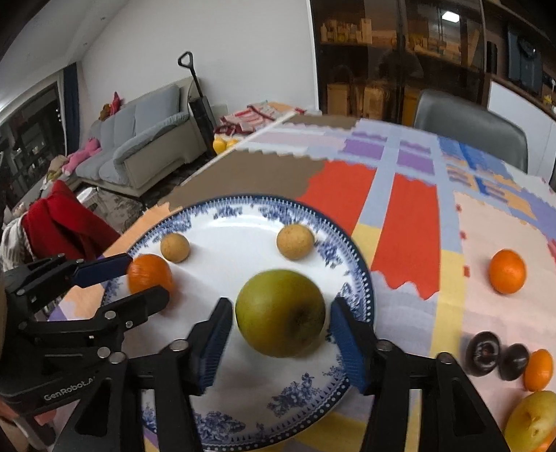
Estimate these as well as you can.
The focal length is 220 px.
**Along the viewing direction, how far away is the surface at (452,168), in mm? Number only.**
273

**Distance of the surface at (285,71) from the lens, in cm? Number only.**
126.0

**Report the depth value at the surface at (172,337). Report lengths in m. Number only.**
0.130

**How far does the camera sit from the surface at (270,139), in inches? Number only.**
15.2

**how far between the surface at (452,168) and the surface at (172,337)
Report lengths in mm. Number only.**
422

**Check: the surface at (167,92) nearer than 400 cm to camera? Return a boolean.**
true

